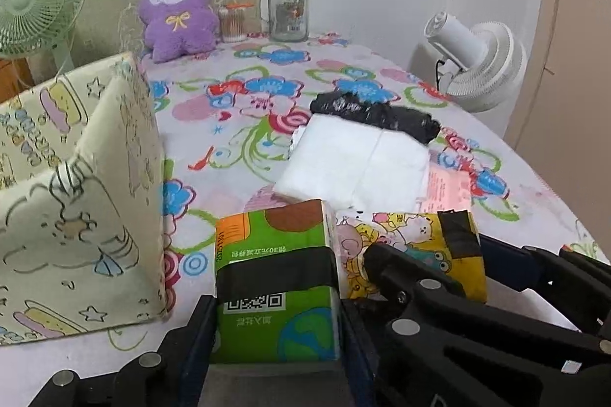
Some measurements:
Someone wants to drag the green tissue pack to the purple plush. Do they drag it right or left in the picture? Answer: Left
The green tissue pack doesn't move, so does the purple plush have to travel farther from the camera or closer to the camera to get to it? Answer: Closer
To put the purple plush at the green tissue pack, which way in the frame must it move? Answer with up or down. Answer: Down
Looking at the gripper camera image, is the green tissue pack narrower than 1.9 cm? (Y/N) Answer: N
